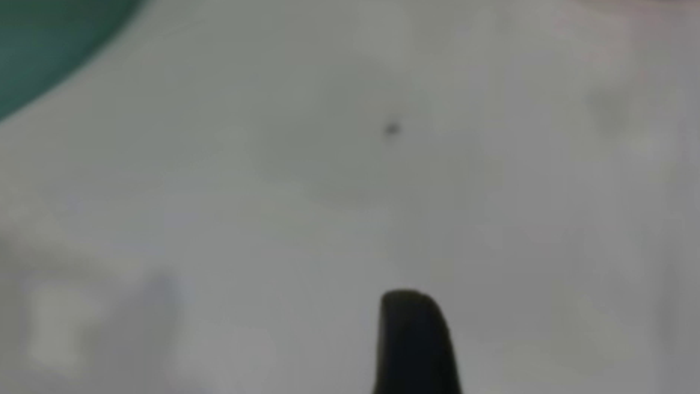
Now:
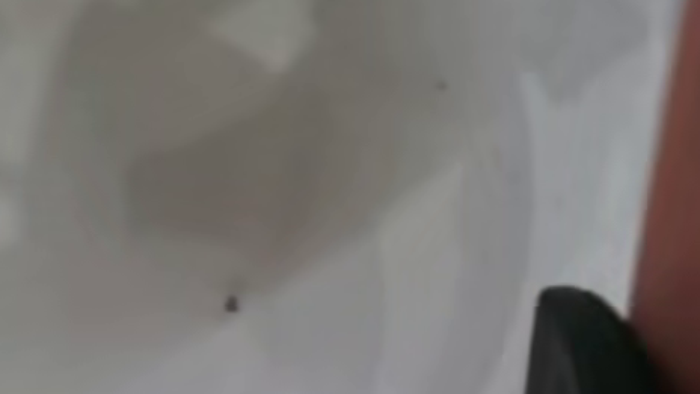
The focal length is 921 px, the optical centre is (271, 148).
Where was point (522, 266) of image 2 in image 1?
[625, 111]
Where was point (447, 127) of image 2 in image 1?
[550, 6]
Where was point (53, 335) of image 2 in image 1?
[280, 155]
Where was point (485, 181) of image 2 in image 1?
[586, 46]
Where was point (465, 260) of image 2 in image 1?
[576, 106]
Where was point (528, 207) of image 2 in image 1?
[626, 65]
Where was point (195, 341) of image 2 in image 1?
[375, 162]
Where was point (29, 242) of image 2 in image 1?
[259, 94]
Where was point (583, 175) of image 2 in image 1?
[671, 39]
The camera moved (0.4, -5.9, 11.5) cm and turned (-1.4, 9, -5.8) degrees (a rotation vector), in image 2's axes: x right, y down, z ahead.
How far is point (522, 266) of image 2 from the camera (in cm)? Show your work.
Same point in image 1: (625, 111)
Lens distortion: small
Without the rotation = (625, 111) rotated by (1.4, -9, 5.8) degrees = (471, 118)
Disparity in y = 118 − 266 = -148 px
Pixels from centre = 118 − 148 = -30 px
Depth = (focal length × move down − pixels from centre × move ahead) / disparity = (921 × (-5.9) − (-30) × 11.5) / (-148) = (-5433.9 − (-345)) / (-148) = -5088.9 / (-148) = 34.4 cm
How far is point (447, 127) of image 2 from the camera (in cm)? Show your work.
Same point in image 1: (550, 6)
Lens distortion: small
Without the rotation = (550, 6) rotated by (1.4, -9, 5.8) degrees = (412, 9)
Disparity in y = 9 − 127 = -118 px
Pixels from centre = 9 − 148 = -139 px
Depth = (focal length × move down − pixels from centre × move ahead) / disparity = (921 × (-5.9) − (-139) × 11.5) / (-118) = (-5433.9 − (-1598.5)) / (-118) = -3835.4 / (-118) = 32.5 cm
